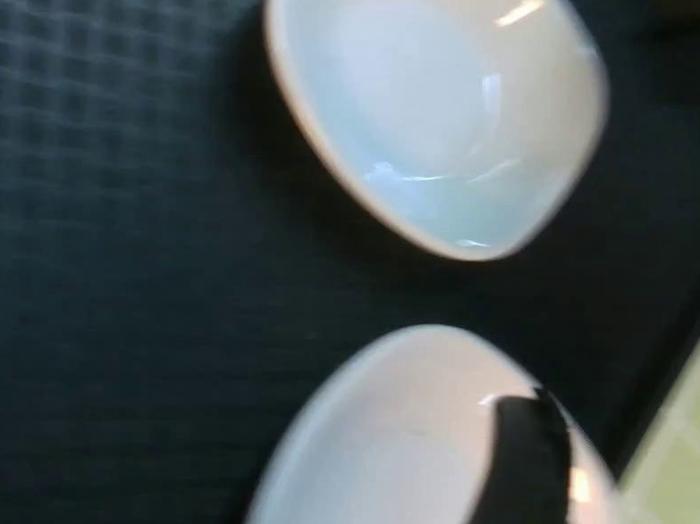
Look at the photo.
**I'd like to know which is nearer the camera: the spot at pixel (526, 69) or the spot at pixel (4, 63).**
spot at pixel (4, 63)

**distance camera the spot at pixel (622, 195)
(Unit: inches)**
13.2

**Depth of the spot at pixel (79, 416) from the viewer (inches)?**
8.9

